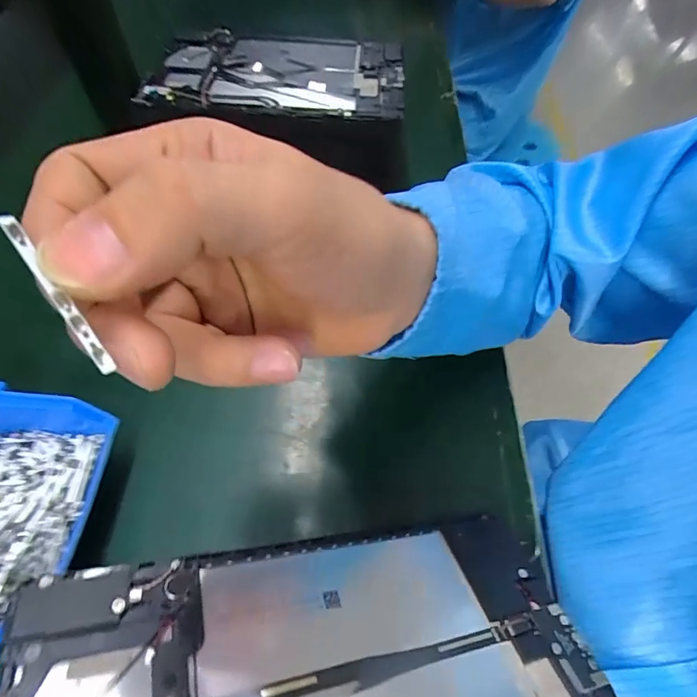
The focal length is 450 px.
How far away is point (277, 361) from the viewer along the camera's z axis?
13.7 cm

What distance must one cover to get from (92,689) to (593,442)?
0.292m

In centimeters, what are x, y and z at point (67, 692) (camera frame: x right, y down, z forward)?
(-9.8, 12.0, 15.8)

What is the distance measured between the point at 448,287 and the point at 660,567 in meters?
0.240

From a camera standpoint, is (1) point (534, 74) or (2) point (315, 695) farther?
(1) point (534, 74)

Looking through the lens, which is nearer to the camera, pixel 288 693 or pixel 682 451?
pixel 288 693

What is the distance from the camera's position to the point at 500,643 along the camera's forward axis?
8.43 inches

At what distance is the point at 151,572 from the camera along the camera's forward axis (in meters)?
0.195

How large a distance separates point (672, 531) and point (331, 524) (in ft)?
0.704

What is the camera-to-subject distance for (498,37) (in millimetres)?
761

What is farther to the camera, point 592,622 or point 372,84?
point 372,84

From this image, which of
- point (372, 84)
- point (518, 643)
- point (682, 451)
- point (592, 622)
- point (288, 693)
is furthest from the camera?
point (372, 84)

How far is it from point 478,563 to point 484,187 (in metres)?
0.249

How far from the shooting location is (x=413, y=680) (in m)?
0.189

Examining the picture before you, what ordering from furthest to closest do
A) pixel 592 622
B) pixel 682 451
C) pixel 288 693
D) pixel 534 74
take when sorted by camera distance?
pixel 534 74 > pixel 592 622 > pixel 682 451 > pixel 288 693

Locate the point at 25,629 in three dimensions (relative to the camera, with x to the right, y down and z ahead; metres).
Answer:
(-0.118, 0.102, 0.165)

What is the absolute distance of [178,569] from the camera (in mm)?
198

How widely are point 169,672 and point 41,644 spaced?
0.047 m

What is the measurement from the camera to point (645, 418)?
0.878ft

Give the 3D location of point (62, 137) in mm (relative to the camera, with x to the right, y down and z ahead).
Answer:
(-337, -249, 536)

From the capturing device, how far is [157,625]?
180 mm

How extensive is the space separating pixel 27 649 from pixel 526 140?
3.478ft

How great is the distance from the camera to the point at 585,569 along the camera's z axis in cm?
31.1
